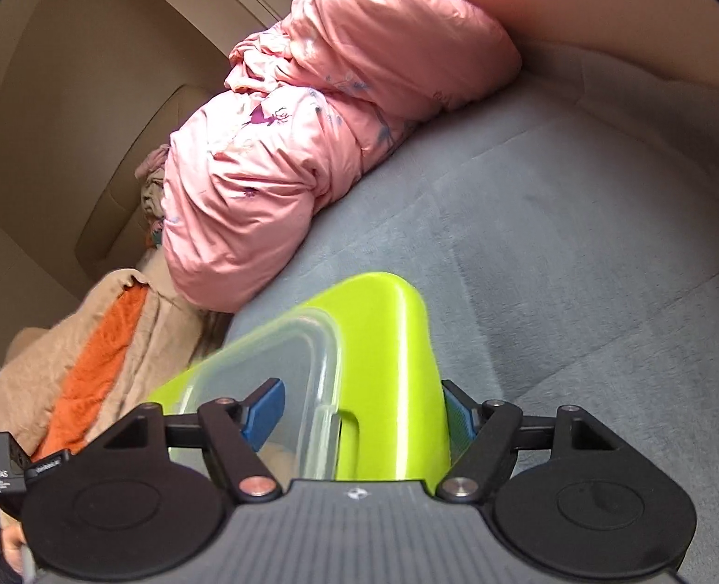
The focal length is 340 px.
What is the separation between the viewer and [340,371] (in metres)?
0.143

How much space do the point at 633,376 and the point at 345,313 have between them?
0.182 metres

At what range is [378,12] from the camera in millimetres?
419

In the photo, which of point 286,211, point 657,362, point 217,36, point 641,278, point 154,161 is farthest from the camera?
point 154,161

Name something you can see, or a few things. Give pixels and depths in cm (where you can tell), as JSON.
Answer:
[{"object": "tray", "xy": [394, 344], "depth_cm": 13.7}, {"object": "clear box", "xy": [283, 358]}]

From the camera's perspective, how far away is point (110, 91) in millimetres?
1366

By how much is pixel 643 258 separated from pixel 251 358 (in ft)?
0.993

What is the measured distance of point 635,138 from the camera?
27.2 centimetres

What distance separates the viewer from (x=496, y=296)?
303 millimetres

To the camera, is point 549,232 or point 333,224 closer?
point 549,232

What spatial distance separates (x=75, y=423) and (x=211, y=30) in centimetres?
150.4

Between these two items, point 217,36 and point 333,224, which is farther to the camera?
point 217,36

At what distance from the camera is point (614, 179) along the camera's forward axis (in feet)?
0.884

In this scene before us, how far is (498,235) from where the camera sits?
1.123ft

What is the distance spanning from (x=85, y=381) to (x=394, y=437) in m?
0.850

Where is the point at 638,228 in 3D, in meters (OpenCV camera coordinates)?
(0.238, -0.058, 0.221)

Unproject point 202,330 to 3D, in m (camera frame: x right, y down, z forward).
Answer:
(-0.479, 0.114, 0.973)

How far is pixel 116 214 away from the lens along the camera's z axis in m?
1.897
